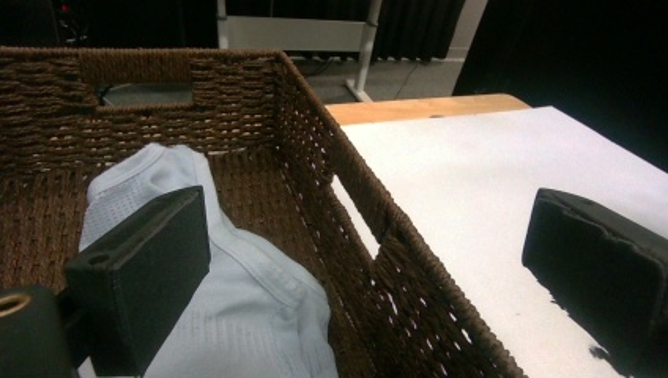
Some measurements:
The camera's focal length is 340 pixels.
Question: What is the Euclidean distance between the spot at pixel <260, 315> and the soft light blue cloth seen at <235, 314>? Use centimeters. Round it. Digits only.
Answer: 2

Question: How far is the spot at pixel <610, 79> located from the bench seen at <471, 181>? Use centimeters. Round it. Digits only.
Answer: 106

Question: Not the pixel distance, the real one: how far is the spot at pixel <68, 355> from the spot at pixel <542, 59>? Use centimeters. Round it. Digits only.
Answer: 166

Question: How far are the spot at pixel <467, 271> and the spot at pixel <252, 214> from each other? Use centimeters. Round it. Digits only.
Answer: 21

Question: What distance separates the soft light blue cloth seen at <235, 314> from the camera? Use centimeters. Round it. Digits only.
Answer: 18

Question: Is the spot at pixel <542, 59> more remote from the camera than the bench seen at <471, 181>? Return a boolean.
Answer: true

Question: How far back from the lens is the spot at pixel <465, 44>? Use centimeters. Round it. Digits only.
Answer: 284

